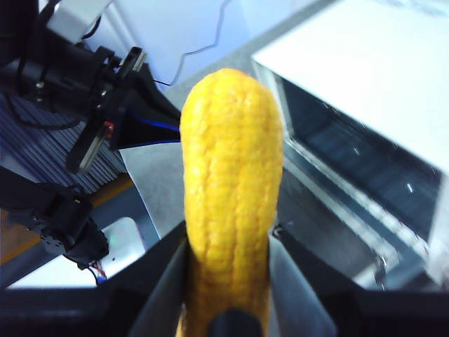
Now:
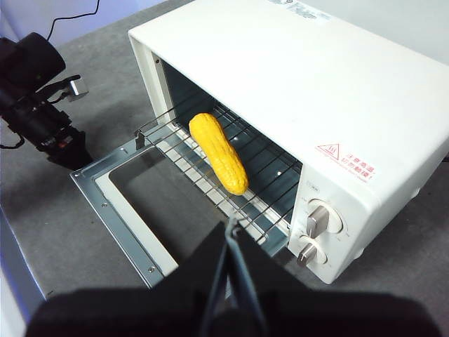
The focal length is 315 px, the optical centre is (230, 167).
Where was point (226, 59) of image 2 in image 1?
[349, 73]
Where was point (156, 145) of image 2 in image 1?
hidden
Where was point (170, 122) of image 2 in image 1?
[289, 138]
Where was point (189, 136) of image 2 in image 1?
[307, 151]
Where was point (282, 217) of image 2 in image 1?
[416, 235]
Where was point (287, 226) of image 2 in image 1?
[423, 245]
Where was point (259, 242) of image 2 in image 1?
[390, 261]
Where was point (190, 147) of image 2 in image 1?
[310, 162]
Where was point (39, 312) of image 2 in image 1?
on the gripper
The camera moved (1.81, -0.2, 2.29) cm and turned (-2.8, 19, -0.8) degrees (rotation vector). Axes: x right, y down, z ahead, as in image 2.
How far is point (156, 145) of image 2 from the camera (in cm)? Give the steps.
Same point in image 1: hidden, so can't triangulate
Estimated depth ≈ 55.2 cm
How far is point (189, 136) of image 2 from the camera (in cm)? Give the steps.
Same point in image 1: (307, 151)
Lens distortion: small
Without the rotation = (307, 151) rotated by (2.8, -19, 0.8) degrees = (201, 136)
Parallax in x = 201 − 189 = 12 px
Pixels from centre = 201 − 230 = -29 px
Depth = (focal length × move right − pixels from centre × move ahead) / parallax = (315 × 1.81 − (-29) × 2.29) / 12 = (570.15 − (-66.41)) / 12 = 636.56 / 12 = 53.0 cm
